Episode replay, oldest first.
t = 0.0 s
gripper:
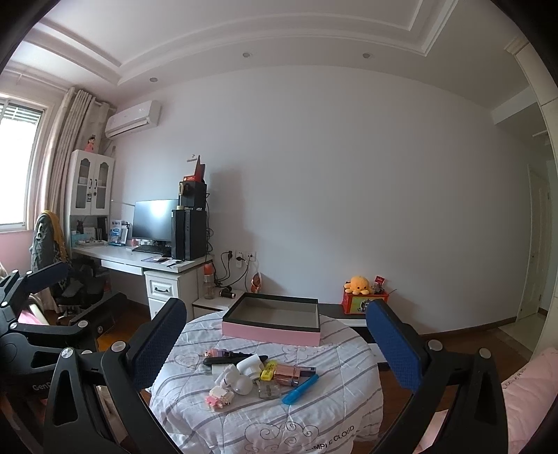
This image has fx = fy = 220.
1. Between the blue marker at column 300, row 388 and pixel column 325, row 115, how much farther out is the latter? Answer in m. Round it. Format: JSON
{"answer_m": 1.2}
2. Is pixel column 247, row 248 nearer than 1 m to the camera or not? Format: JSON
{"answer": false}
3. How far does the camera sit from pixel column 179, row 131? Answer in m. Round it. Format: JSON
{"answer_m": 1.8}
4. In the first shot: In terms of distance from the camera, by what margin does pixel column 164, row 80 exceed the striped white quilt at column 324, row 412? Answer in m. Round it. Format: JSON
{"answer_m": 1.4}
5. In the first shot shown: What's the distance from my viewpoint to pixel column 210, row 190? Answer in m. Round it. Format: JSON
{"answer_m": 1.8}
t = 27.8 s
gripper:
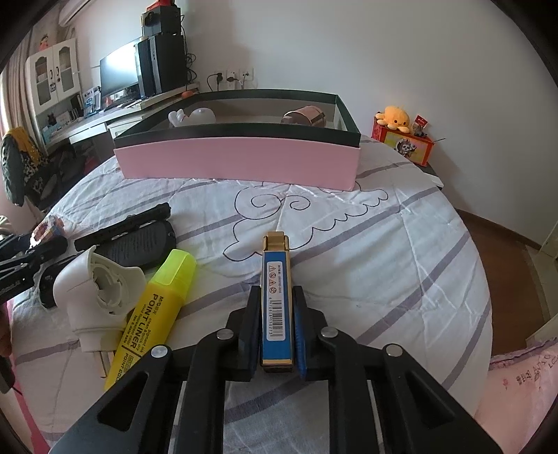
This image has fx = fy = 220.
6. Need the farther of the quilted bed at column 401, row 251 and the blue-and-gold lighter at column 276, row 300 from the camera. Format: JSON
{"answer": "quilted bed"}
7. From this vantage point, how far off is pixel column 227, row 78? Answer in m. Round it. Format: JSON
{"answer_m": 1.0}
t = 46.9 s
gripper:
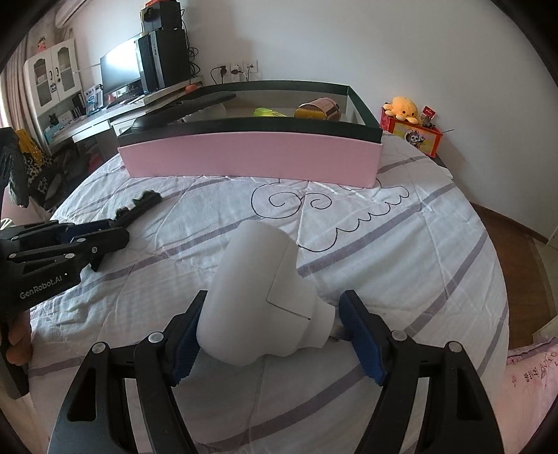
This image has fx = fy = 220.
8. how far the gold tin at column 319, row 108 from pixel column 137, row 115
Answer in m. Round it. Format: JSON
{"answer_m": 1.0}
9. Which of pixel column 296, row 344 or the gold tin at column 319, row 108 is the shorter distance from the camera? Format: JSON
{"answer": "pixel column 296, row 344"}
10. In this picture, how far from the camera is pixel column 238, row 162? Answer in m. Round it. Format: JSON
{"answer_m": 0.2}
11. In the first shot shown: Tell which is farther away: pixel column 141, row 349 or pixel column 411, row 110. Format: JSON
{"answer": "pixel column 411, row 110"}
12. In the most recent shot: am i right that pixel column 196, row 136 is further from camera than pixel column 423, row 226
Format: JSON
{"answer": true}
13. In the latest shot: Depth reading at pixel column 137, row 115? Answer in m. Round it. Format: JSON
{"answer_m": 0.7}
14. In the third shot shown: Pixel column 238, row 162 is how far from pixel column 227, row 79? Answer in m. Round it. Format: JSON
{"answer_m": 1.2}
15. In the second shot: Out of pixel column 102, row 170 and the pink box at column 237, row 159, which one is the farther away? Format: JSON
{"answer": "pixel column 102, row 170"}
